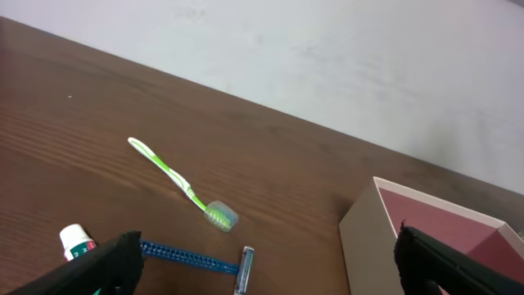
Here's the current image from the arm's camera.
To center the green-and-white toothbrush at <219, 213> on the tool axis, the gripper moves 5.0 centimetres to the left and 12.4 centimetres down.
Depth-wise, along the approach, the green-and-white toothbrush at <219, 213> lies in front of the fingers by 16.3 centimetres.
